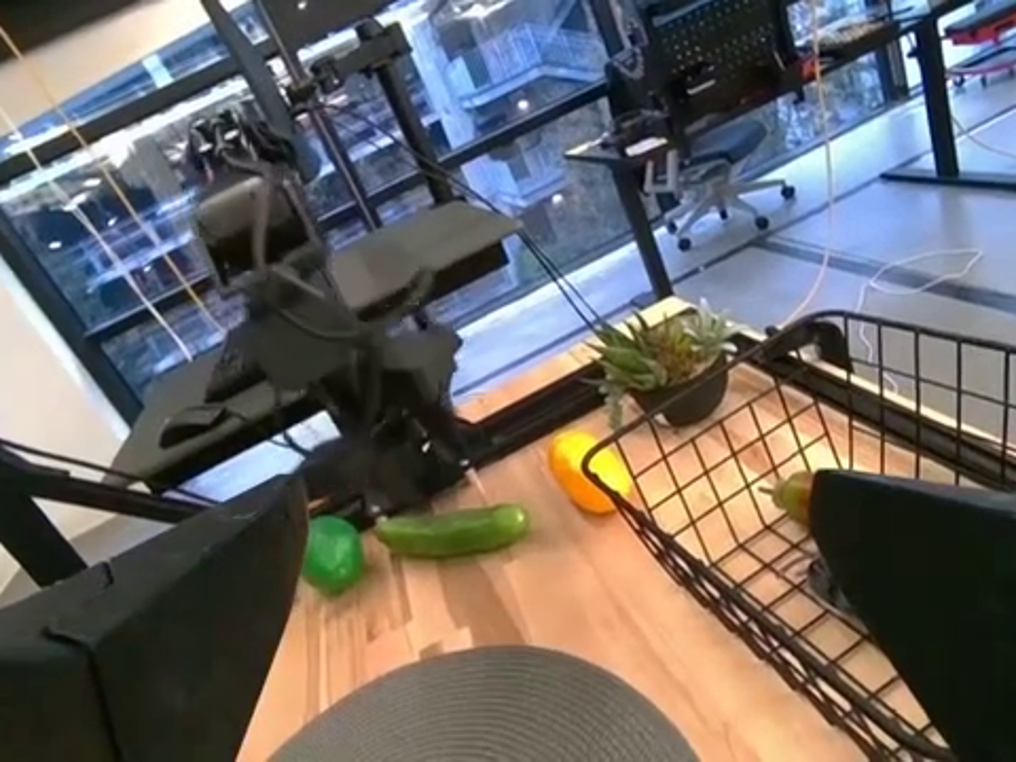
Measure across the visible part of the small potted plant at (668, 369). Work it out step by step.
Real size ≈ 10.1 cm
Edges: (661, 322), (678, 427)
Apparent size = √((678 - 661)² + (427 - 322)²) = 106 px
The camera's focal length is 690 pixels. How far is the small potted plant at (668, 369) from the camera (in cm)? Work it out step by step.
Depth = focal length · real size / apparent size = 690 · 10.1 / 106 = 65.7 cm
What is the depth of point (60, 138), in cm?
315.0
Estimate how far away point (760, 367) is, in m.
0.679
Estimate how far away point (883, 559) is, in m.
0.090
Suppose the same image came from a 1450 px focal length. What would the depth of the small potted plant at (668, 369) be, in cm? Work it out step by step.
Depth = focal length · real size / apparent size = 1450 · 10.1 / 106 = 138.2 cm
